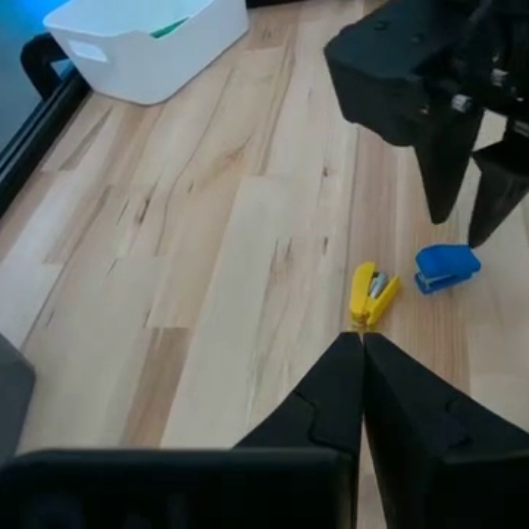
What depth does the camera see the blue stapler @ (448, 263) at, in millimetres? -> 293 mm or so.
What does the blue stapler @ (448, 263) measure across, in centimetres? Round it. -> Around 3 cm across.
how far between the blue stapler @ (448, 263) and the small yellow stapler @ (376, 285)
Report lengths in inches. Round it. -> I'd say 2 in.
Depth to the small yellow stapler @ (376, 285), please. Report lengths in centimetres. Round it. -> I'd estimate 30 cm.
